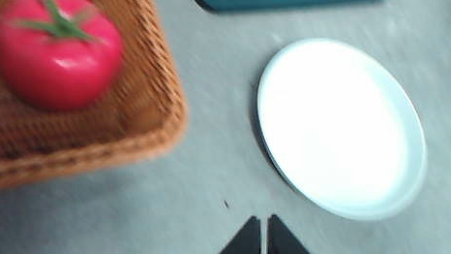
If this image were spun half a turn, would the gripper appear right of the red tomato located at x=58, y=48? No.
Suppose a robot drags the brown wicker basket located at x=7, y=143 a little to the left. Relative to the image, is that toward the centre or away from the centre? Away from the centre.
